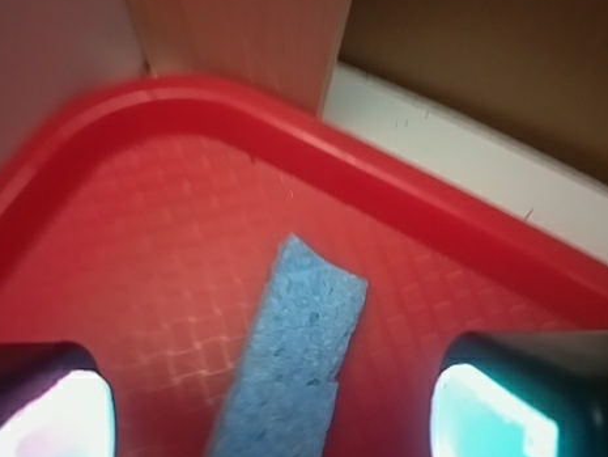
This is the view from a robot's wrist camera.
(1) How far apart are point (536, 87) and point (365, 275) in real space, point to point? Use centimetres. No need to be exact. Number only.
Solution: 9
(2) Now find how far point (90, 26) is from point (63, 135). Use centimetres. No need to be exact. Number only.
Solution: 4
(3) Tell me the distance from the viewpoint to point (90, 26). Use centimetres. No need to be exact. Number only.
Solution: 13
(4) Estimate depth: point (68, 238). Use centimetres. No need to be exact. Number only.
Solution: 14
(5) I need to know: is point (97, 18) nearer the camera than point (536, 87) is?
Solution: Yes.
